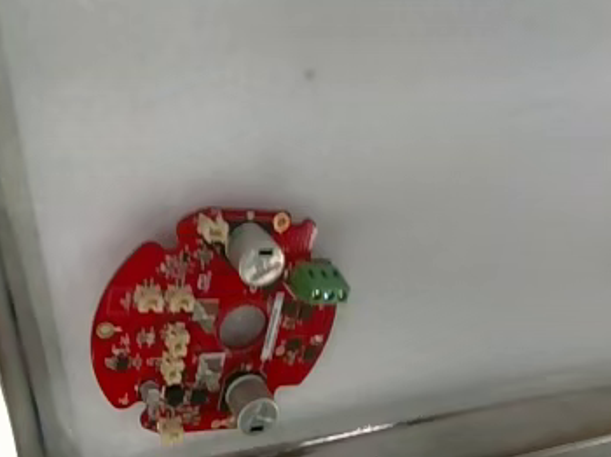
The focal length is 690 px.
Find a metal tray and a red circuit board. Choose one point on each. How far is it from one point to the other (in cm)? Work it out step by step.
Metal tray: at (4, 335), depth ≈ 22.4 cm
Red circuit board: at (159, 320), depth ≈ 23.3 cm
Gap in the image plane ≈ 5.0 cm
Depth gap = 23.3 - 22.4 = 0.9 cm
Distance = √(gap in the image plane² + depth gap²) = √(5.0² + 0.9²) = 5.1 cm
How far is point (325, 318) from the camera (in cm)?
26.0
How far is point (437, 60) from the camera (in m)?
0.235
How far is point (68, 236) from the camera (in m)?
0.232
